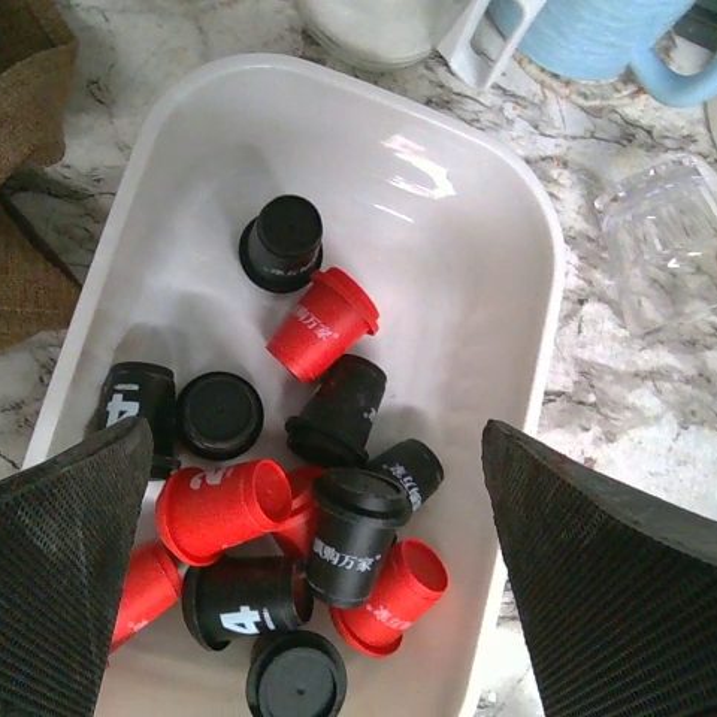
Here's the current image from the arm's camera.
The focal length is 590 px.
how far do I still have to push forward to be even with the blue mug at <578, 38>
0.210m
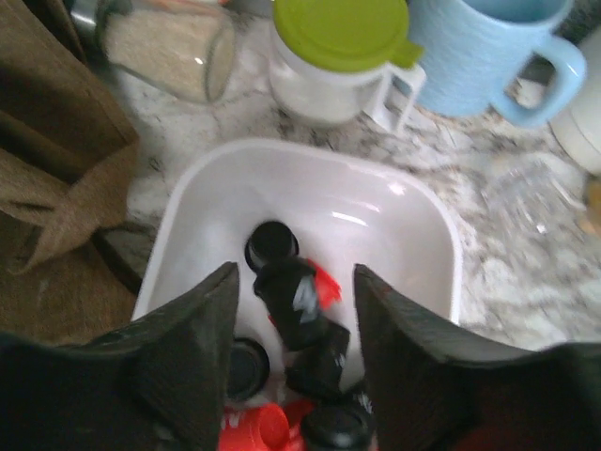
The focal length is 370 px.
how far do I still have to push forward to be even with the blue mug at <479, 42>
0.152m
